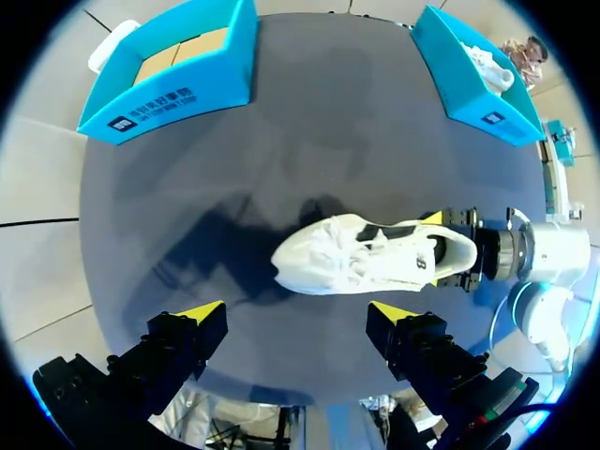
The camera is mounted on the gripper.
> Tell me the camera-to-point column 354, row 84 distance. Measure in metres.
0.286
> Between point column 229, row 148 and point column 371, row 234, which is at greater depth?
point column 229, row 148
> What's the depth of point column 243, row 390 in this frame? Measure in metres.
0.332
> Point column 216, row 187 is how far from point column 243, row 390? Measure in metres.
0.439
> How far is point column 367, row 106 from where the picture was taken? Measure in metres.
0.289
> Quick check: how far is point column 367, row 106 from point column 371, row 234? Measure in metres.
0.233
